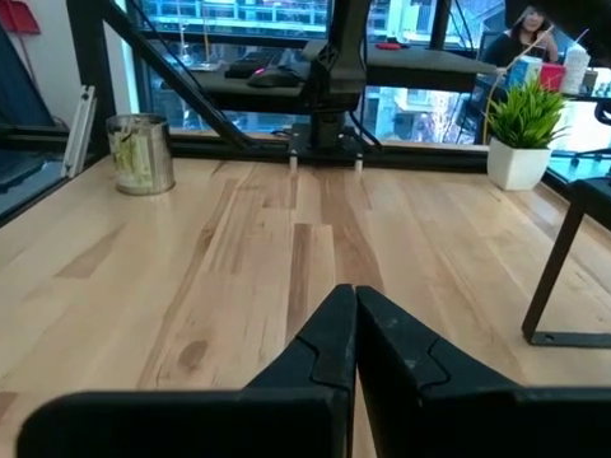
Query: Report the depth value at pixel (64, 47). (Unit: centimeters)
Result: Approximately 293.6cm.
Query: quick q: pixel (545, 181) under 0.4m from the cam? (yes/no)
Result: no
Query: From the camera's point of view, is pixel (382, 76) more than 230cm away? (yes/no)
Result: no
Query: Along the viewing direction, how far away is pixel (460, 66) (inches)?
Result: Around 39.4in.
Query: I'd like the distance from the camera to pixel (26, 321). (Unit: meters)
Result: Maybe 0.322m.
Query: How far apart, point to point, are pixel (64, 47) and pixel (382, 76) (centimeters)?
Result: Somewhere around 283.7cm.
